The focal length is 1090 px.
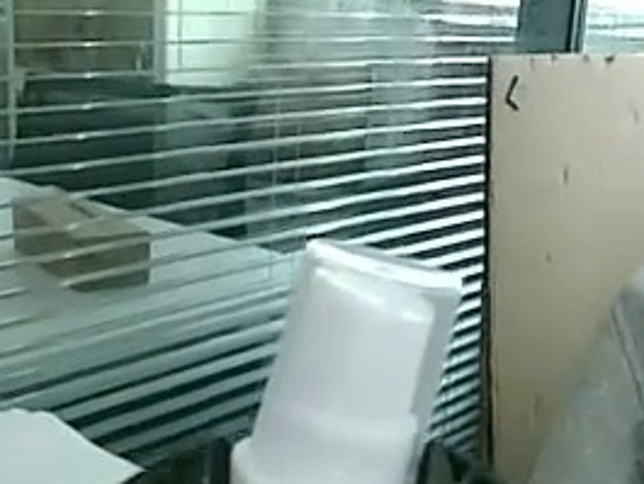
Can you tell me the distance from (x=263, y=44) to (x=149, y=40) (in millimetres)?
125

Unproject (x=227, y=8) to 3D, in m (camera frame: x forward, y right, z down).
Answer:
(0.938, -0.080, -0.196)

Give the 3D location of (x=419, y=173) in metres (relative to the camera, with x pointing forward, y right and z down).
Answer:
(1.170, 0.104, -0.072)

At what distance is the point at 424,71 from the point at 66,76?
43.2cm

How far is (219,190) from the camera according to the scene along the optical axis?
3.164 feet

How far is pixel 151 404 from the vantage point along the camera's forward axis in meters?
0.94

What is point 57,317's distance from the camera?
2.840 ft

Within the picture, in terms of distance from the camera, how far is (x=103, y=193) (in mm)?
875

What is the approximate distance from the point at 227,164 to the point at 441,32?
0.32m

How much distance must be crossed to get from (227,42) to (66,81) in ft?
0.54

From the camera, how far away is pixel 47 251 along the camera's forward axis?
848 millimetres

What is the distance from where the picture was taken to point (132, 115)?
0.89 metres

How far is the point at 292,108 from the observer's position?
1016 millimetres

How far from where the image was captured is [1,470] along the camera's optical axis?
0.70 meters

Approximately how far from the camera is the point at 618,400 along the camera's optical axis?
53.3 cm

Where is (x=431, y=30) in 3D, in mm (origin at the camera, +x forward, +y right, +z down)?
(1141, 113, -218)

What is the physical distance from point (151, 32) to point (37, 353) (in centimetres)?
26.9
